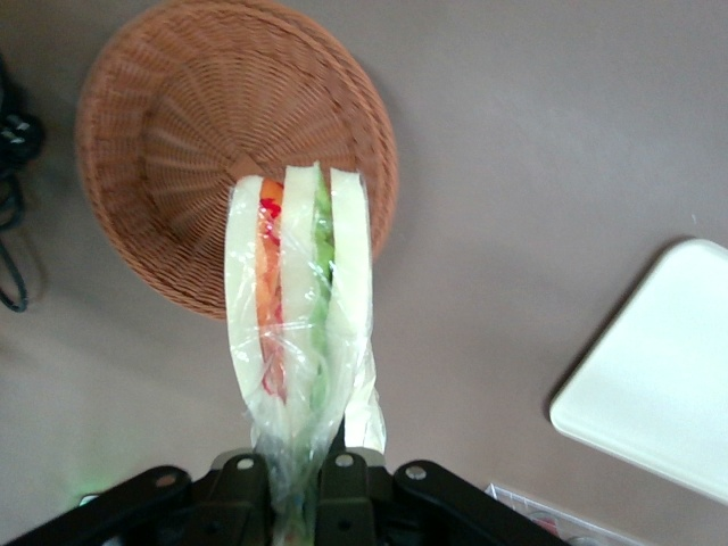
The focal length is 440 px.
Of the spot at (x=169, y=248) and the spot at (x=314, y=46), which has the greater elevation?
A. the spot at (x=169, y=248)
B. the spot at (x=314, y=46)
B
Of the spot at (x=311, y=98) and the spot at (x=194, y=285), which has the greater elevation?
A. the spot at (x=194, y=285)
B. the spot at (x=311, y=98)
A
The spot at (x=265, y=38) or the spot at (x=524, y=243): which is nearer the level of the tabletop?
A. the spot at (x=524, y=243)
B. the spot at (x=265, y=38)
A
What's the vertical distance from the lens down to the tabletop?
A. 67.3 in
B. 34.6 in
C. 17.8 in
C
